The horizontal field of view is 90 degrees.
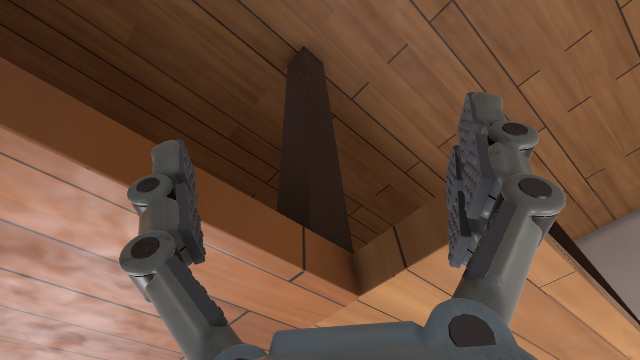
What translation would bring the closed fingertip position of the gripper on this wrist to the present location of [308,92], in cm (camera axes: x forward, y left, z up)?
(49.1, 2.4, 15.8)

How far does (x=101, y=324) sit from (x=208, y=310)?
309 millimetres

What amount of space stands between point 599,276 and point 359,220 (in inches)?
31.01

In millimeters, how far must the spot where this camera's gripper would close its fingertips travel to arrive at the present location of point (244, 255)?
141

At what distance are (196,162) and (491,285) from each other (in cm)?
109.7

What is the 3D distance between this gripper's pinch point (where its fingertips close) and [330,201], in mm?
283

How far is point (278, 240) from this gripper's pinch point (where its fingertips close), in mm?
143

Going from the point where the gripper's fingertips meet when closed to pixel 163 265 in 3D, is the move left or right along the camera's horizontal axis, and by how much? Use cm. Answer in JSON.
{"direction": "left", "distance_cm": 4.4}

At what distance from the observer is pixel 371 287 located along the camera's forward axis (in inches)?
11.49

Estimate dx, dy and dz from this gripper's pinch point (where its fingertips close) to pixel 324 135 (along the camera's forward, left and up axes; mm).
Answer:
(410, -7, 62)

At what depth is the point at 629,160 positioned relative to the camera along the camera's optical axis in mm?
1156

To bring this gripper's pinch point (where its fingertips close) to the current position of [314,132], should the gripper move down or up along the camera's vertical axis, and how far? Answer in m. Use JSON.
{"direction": "up", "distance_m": 0.063}

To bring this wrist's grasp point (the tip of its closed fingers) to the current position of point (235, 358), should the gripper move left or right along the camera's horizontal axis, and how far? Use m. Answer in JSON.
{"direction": "left", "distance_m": 0.019}

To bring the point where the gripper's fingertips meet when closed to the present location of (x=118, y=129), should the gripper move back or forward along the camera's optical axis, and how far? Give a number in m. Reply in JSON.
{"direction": "forward", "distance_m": 0.078}

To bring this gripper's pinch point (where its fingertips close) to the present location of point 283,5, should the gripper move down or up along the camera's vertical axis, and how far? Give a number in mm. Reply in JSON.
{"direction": "up", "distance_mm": 410}

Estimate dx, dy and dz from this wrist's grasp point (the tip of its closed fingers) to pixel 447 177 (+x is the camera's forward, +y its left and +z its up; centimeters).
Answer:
(0.8, -5.9, -1.4)

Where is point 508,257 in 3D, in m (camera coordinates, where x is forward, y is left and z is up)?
(0.070, -0.041, -0.017)

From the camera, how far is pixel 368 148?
106.6 centimetres

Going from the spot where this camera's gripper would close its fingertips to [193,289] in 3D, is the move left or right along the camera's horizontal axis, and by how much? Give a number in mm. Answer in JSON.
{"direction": "left", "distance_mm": 33}

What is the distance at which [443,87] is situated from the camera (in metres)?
0.94
